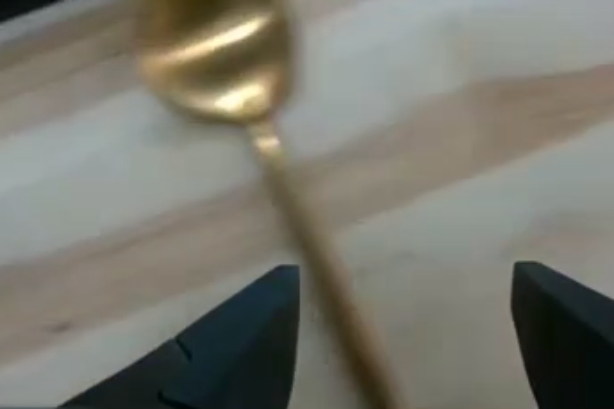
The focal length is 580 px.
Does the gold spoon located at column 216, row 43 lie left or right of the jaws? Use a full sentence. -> The gold spoon located at column 216, row 43 lies to the gripper's left.
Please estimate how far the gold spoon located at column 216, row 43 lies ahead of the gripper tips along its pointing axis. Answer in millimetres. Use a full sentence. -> For the fingertips to be even with the gold spoon located at column 216, row 43, the arm must advance 51 mm.
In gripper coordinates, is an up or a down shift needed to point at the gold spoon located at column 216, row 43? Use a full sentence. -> In the tool frame, pointing straight at the gold spoon located at column 216, row 43 requires the gripper to move up.
